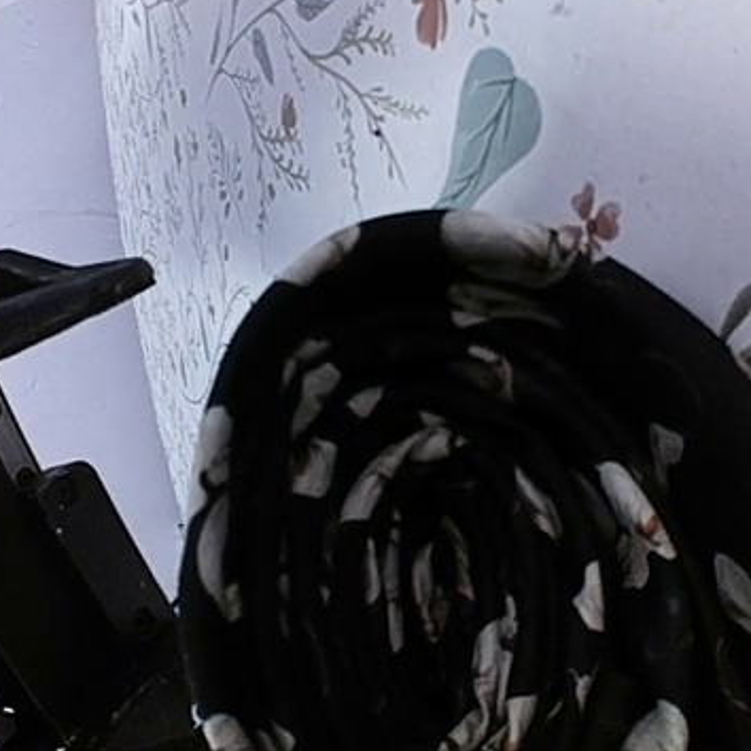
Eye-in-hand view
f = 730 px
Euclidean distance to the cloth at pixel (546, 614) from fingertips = 2.9 cm.
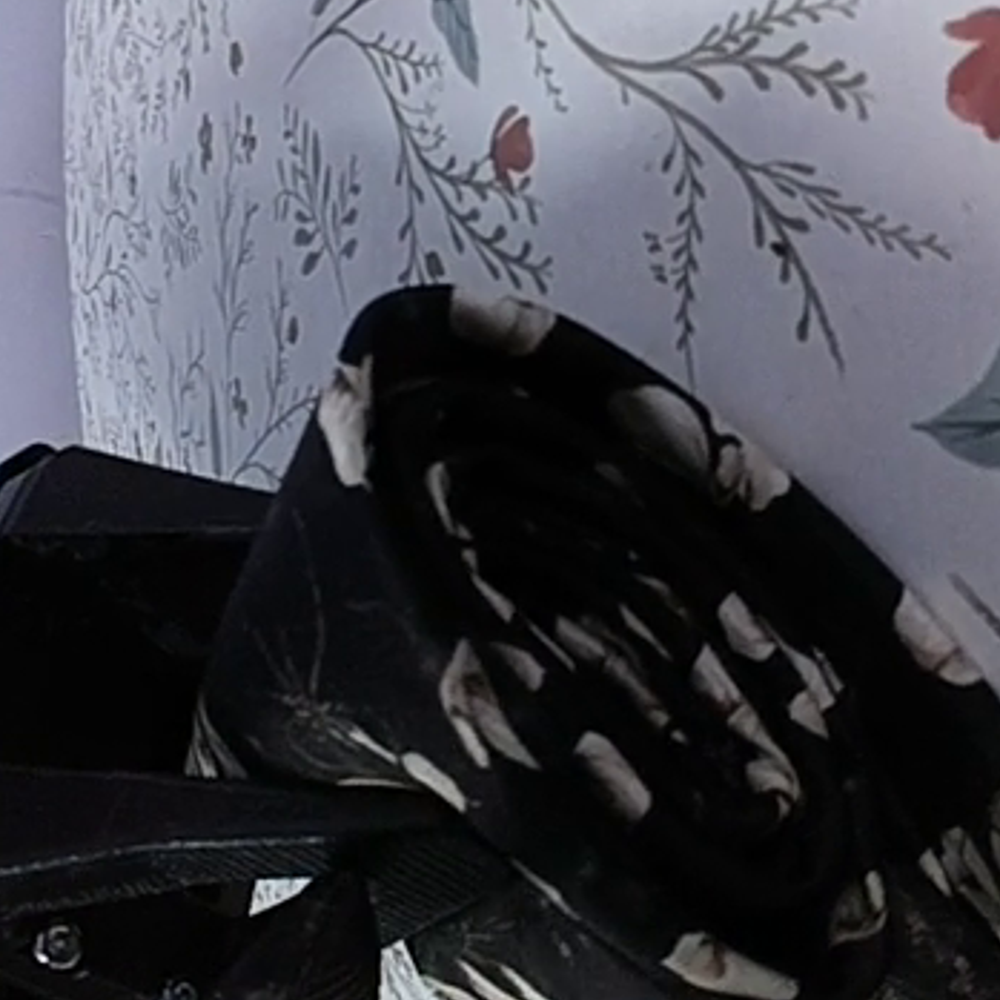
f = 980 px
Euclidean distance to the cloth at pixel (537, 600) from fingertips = 3.8 cm.
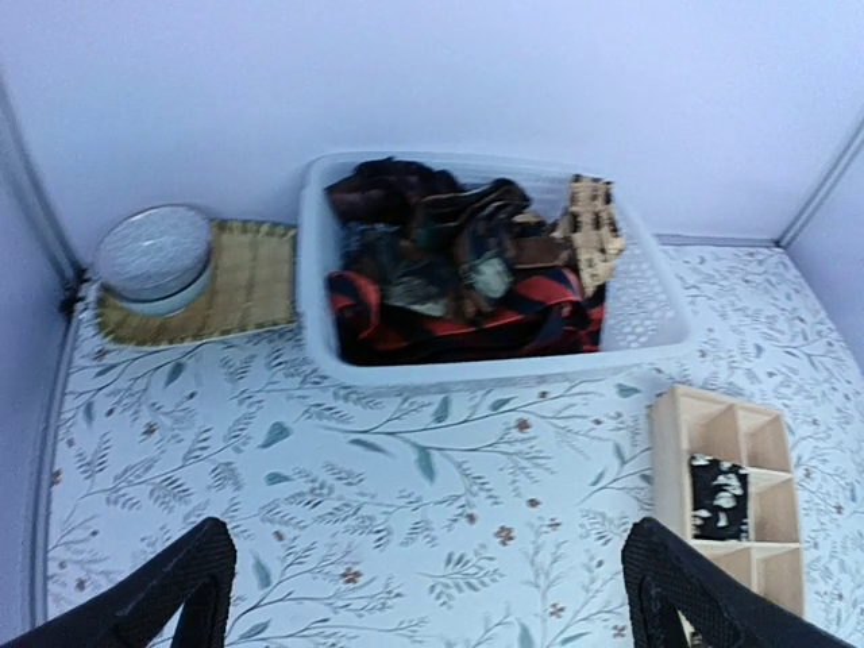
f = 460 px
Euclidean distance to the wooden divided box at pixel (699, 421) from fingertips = 43.2 cm.
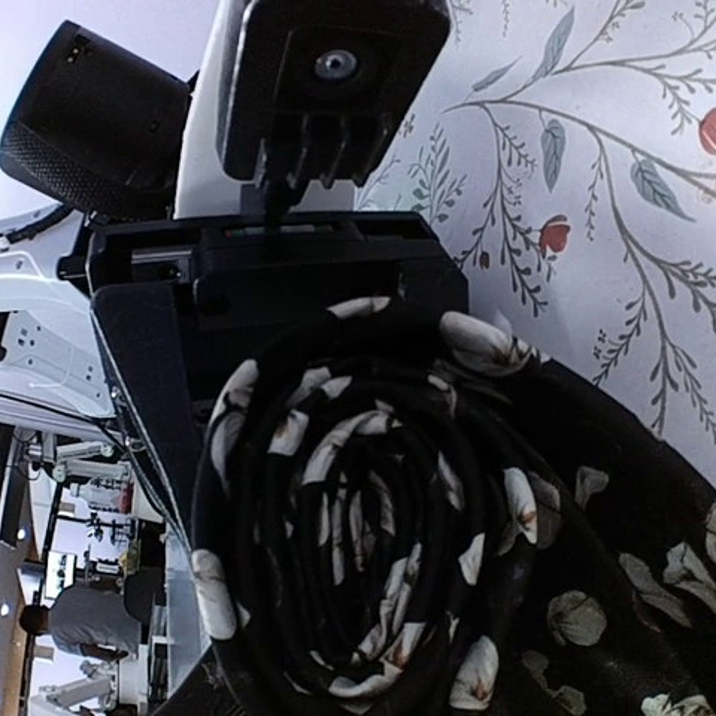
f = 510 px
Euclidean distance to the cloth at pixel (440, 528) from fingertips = 3.9 cm.
